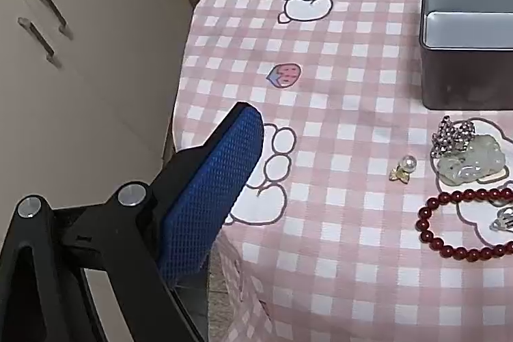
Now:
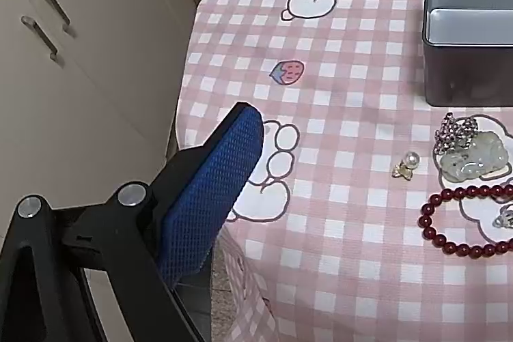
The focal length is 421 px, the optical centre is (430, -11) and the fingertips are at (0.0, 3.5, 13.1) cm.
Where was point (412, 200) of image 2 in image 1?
[409, 204]
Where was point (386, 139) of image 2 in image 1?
[383, 142]
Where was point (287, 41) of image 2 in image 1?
[284, 44]
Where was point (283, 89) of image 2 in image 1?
[279, 91]
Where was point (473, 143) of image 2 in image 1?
[470, 146]
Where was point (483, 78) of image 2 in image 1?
[480, 81]
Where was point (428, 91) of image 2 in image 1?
[425, 94]
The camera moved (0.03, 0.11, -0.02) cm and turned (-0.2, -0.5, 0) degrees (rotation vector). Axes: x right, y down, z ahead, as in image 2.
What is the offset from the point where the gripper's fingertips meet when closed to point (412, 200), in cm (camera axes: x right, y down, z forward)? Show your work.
In image 1: (409, 204)
Lens distortion: too large to triangulate
Depth by eye ≈ 23.7 cm
Right of the camera ≈ -1.1 cm
Down from the camera ≈ 13.1 cm
From the fingertips = (right, down, depth) - fingertips = (-1.1, 13.1, 23.7) - (0.0, 3.5, 13.1) = (-1.1, 9.6, 10.6) cm
If I closed now, would that point be between the fingertips? no
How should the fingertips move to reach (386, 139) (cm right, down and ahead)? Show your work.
In image 1: (383, 142)
Lens distortion: small
Without the rotation = (383, 142) rotated by (0.2, 0.5, 0) degrees = (387, 140)
Parallax in x = 387 - 386 = 1 px, too small to triangulate
Depth by eye ≈ 26.9 cm
Right of the camera ≈ -2.9 cm
Down from the camera ≈ 10.1 cm
From the fingertips = (right, down, depth) - fingertips = (-2.9, 10.1, 26.9) - (0.0, 3.5, 13.1) = (-2.9, 6.6, 13.8) cm
If I closed now, would that point be between the fingertips? no
